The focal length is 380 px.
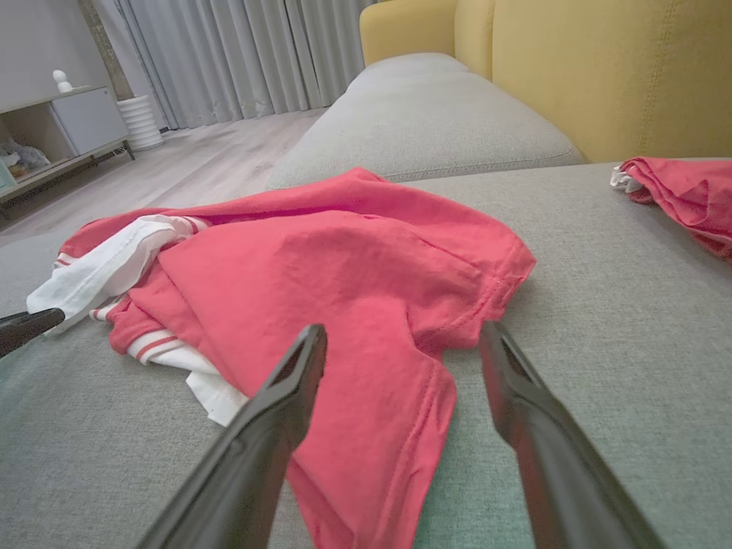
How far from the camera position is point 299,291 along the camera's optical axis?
191 mm

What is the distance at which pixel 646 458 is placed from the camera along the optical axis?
135mm

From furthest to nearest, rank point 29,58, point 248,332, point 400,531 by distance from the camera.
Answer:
point 29,58 > point 248,332 > point 400,531

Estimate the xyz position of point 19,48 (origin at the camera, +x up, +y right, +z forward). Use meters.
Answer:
(1.359, -2.081, 2.408)

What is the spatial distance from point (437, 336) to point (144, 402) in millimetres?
162

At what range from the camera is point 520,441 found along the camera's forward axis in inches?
2.84

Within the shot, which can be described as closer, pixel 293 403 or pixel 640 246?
pixel 293 403

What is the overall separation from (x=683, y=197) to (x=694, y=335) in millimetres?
96

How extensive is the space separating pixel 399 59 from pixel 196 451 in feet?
7.751

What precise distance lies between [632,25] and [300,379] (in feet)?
2.140

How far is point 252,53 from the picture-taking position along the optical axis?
348.6cm

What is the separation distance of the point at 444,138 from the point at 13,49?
301.2 centimetres

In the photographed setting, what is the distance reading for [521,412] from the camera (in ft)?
0.235

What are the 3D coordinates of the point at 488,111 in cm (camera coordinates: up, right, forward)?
(32.4, 24.5, 75.7)

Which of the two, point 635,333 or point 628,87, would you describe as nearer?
point 635,333

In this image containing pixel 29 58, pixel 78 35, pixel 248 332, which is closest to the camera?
pixel 248 332

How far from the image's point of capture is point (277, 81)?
3.581 meters

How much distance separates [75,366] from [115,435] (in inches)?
3.00

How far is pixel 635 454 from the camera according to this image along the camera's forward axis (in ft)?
0.449

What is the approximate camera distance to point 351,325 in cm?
18.5

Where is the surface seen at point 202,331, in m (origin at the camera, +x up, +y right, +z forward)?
(-0.031, -0.089, 0.210)

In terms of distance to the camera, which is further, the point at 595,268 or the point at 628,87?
the point at 628,87

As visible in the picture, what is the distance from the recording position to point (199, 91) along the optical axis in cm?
367.9
